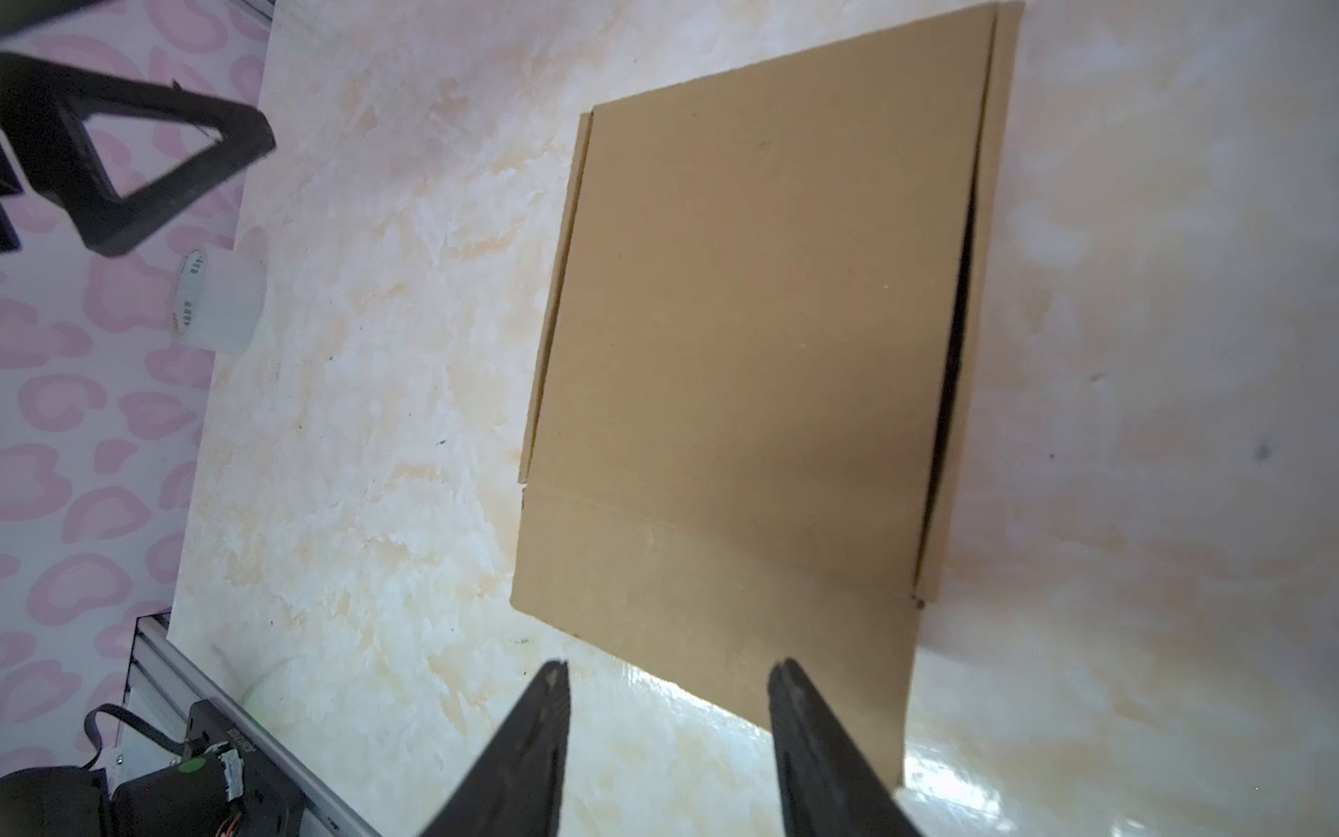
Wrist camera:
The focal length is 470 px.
Grasp planning: width of the paper box in cm? 15.3 centimetres
ok so the paper box and the tape roll, which one is further away from the camera in this shot The tape roll
